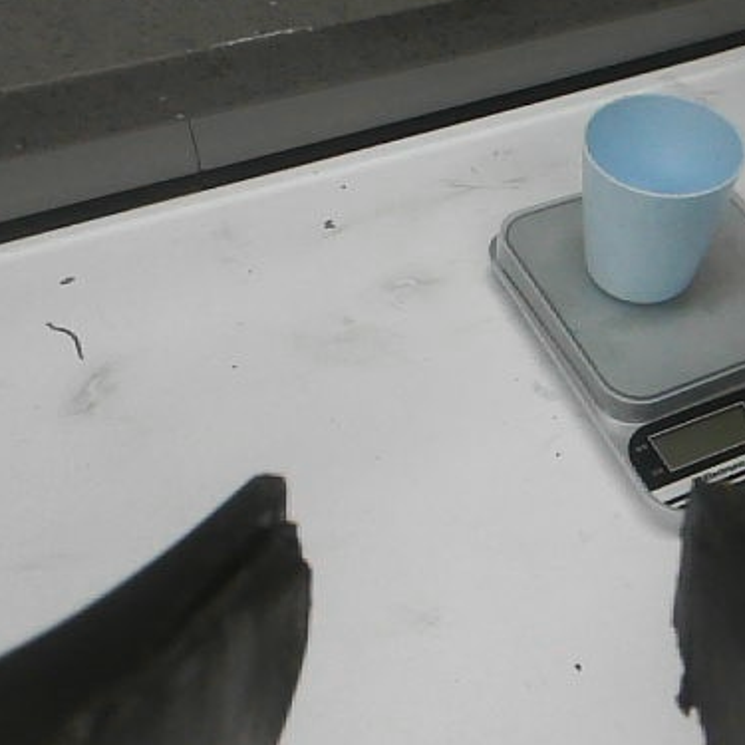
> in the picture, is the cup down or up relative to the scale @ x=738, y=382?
up
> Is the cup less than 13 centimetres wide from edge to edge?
yes
